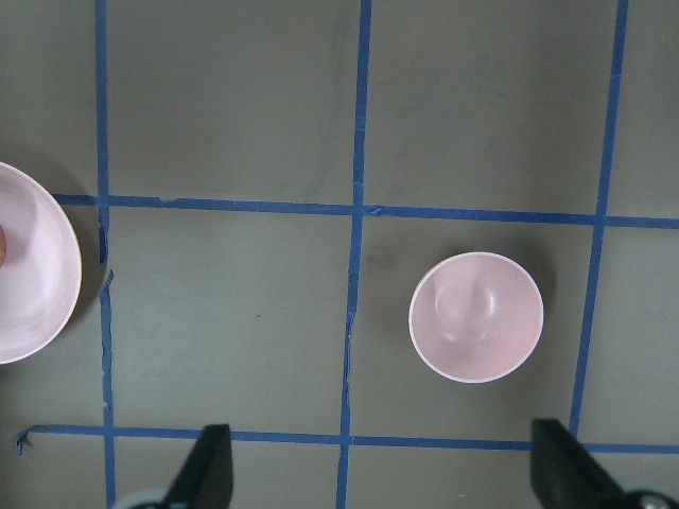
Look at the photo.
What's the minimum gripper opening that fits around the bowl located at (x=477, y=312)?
12.1cm.
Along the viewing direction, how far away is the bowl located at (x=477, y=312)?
49.6cm.
